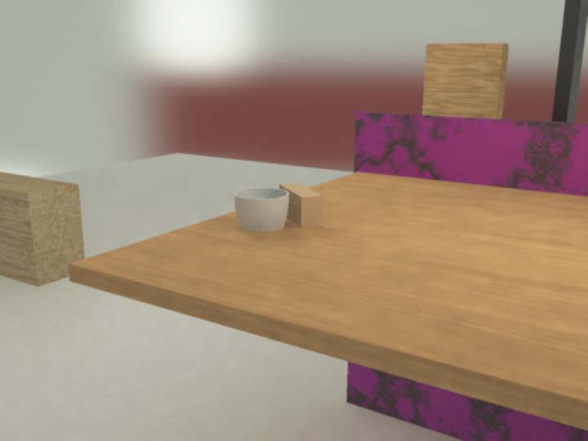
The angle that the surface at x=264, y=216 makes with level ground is 82 degrees.
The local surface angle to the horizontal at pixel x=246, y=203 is 88 degrees.
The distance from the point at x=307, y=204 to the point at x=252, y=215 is 109 millimetres.
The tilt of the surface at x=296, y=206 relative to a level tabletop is 90 degrees.
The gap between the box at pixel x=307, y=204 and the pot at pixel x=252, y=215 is 14 millimetres.
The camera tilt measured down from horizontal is 14 degrees.
